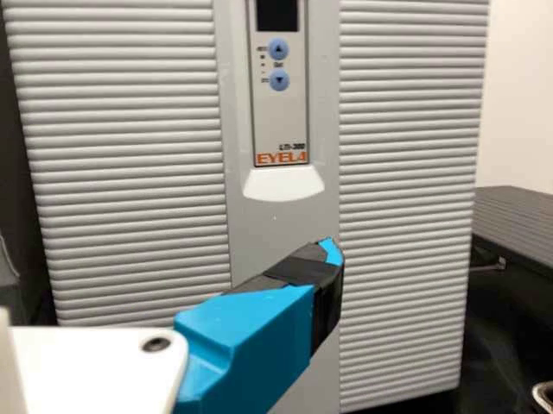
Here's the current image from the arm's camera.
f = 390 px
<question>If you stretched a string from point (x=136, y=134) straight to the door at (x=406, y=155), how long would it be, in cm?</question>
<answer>19.1cm</answer>
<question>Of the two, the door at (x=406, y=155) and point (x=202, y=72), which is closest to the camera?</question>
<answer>Point (x=202, y=72)</answer>
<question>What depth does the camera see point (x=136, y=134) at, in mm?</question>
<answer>249mm</answer>
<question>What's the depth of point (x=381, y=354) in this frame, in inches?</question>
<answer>12.7in</answer>
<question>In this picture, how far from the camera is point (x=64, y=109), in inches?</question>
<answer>9.4in</answer>
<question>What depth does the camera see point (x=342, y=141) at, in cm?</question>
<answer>27.6cm</answer>
